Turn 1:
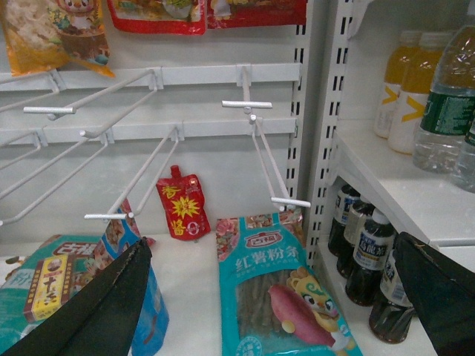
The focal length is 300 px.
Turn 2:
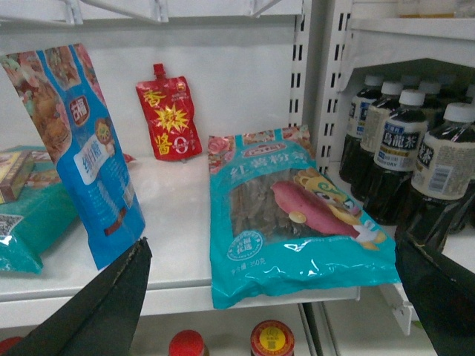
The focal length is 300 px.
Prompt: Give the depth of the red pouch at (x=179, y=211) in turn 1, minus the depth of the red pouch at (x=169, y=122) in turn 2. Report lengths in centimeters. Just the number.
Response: 9.9

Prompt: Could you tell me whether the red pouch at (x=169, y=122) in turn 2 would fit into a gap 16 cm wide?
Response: yes

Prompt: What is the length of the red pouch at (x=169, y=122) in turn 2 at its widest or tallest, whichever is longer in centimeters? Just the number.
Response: 17.7

